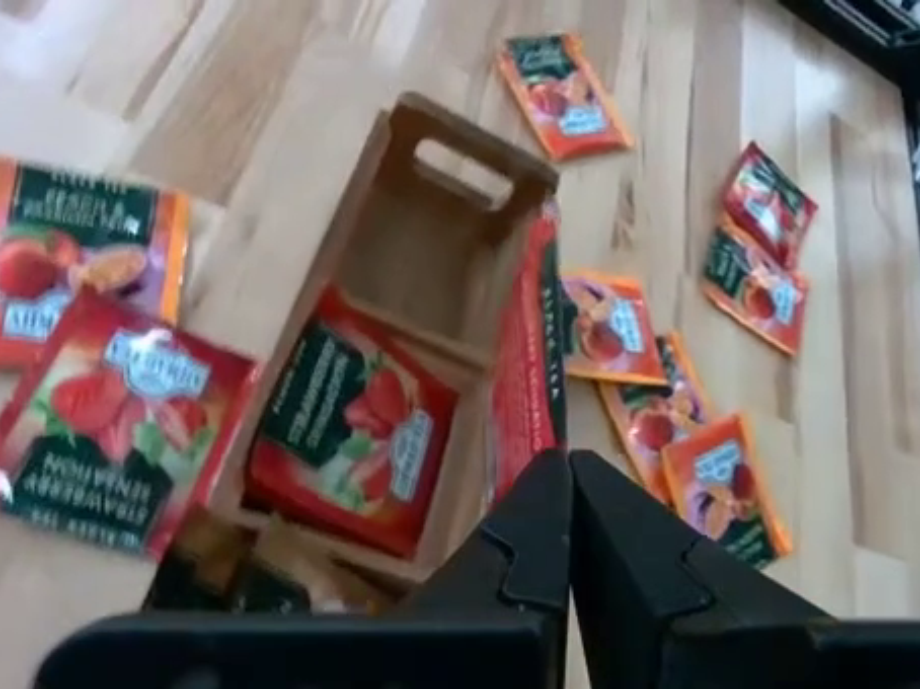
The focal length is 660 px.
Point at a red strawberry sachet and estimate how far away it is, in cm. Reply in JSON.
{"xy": [100, 452], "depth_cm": 20.8}
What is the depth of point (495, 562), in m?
0.067
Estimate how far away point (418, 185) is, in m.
0.274
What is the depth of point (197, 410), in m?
0.227
